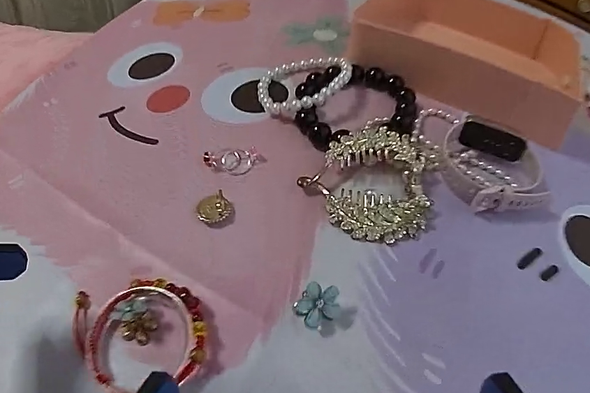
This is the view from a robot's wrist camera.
Suppose the picture is mirrored left-to-right. Is the gold pendant then to the left or right of the pink watch? Answer: Right.
If a vertical line is drawn on the image halfway between the gold pendant and the blue flower clip, is the gold pendant to its left or right? Answer: Left.
If a gradient fades the image to black at its top edge, which of the blue flower clip or the gold pendant would be dimmed more? Answer: The gold pendant.
If a laser dot intended for the pink watch fell on the blue flower clip, would the dot be off to the left or right of where it should be? Answer: Left.
To look directly at the peach tray seen at (468, 72), should a person sharing the camera's viewpoint turn left or right? Answer: Right.
